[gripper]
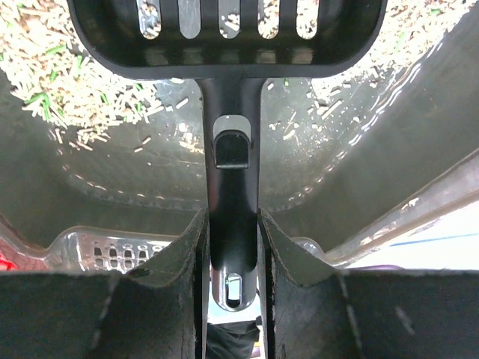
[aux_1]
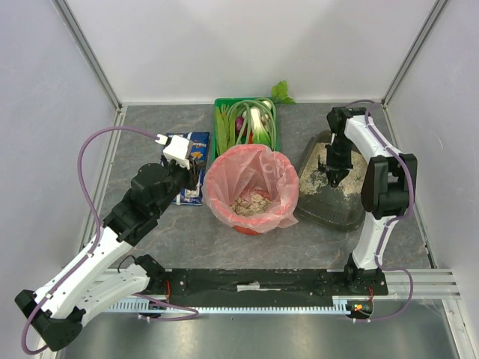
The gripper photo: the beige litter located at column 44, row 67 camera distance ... 15 cm
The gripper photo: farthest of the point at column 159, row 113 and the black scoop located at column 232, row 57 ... The point at column 159, row 113
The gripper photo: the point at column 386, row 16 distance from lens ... 15 cm
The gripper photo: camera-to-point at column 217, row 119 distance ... 11 cm
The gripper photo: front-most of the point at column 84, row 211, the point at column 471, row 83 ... The point at column 471, row 83
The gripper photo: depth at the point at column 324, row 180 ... 26 cm
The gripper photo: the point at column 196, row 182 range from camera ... 26 cm
